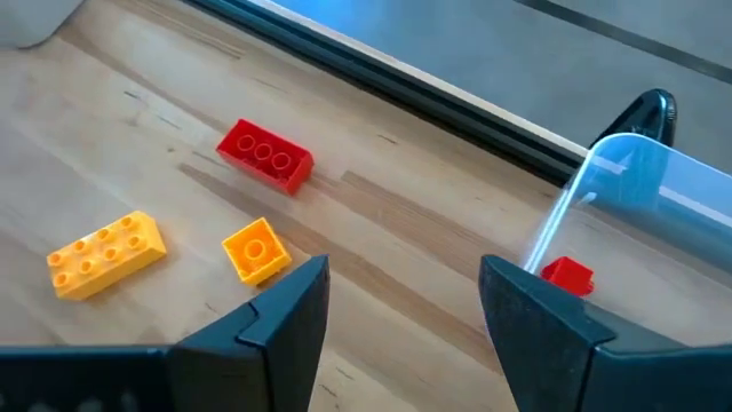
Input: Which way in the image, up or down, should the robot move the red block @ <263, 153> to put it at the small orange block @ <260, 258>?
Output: down
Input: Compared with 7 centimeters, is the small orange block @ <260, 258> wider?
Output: no
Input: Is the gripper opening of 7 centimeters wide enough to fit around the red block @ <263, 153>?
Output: yes
